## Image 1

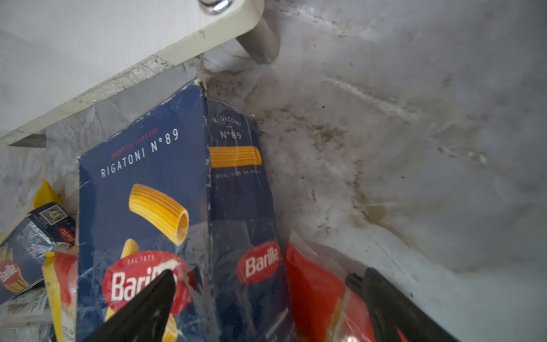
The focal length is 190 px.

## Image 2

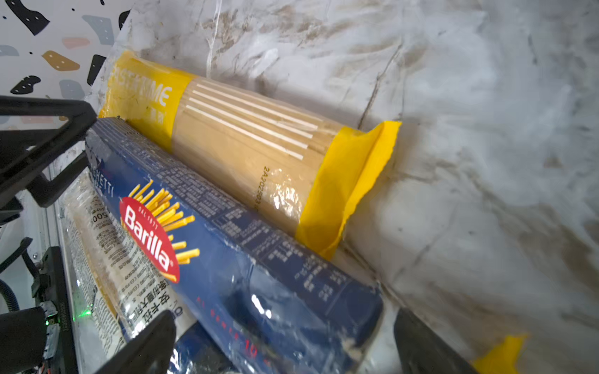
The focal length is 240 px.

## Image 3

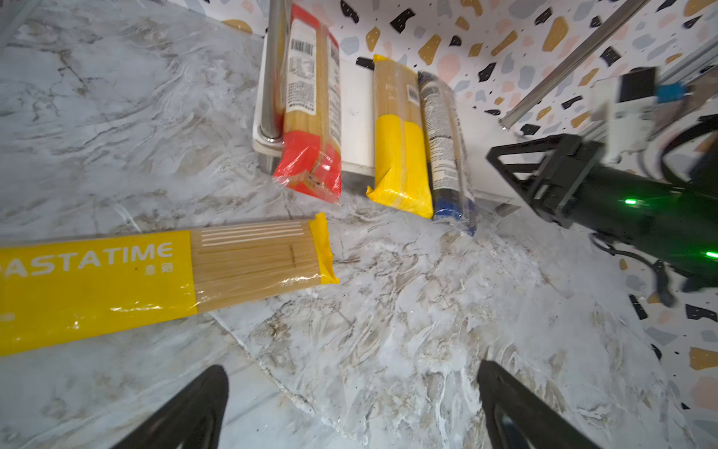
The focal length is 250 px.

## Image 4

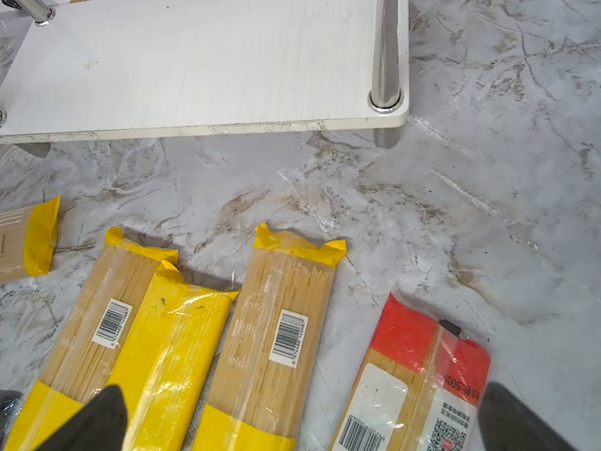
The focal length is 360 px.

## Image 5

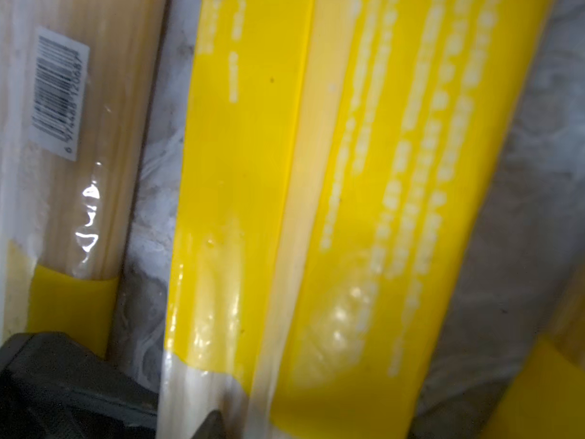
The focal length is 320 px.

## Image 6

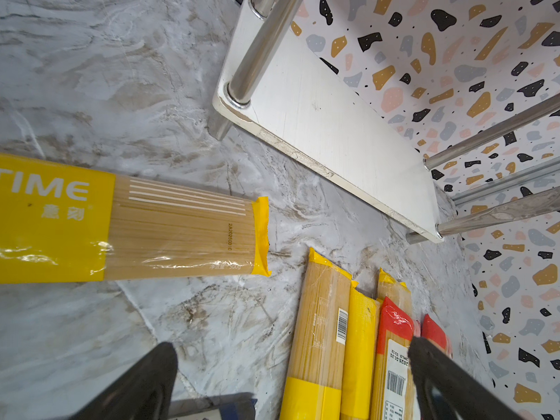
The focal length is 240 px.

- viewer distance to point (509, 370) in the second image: 97 millimetres.
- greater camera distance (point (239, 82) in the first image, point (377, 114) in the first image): Point (239, 82) in the first image.
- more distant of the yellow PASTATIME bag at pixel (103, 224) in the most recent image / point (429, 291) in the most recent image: Point (429, 291) in the most recent image.
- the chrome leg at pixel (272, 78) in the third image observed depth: 234 millimetres.
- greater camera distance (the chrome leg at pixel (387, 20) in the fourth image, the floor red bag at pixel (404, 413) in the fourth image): The floor red bag.
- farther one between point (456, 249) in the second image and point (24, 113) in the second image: Point (24, 113) in the second image.
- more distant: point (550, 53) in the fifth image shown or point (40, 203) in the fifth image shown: Point (40, 203) in the fifth image shown.
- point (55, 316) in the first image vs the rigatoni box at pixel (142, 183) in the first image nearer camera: The rigatoni box at pixel (142, 183) in the first image.
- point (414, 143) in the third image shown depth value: 353 millimetres.
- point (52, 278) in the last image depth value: 176 millimetres.
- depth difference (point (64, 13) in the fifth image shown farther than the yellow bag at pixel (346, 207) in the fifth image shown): 54 millimetres.
